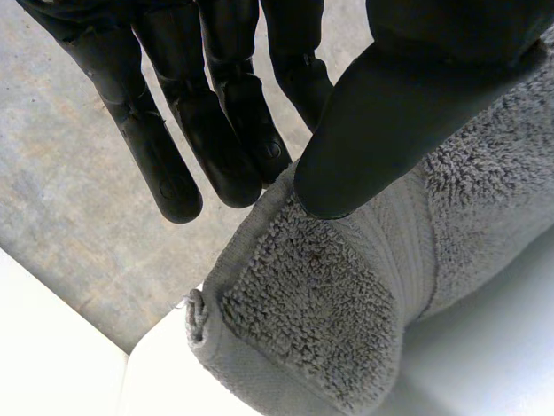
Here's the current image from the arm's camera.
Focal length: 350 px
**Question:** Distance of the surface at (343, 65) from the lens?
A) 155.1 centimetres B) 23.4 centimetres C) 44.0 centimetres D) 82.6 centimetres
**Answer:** D)

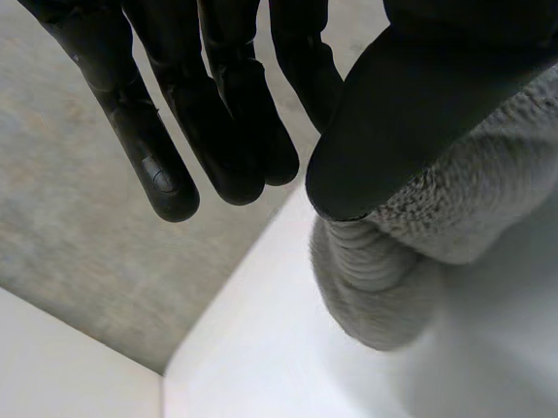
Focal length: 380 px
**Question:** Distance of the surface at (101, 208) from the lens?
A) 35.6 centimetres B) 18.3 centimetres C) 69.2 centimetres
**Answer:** C)

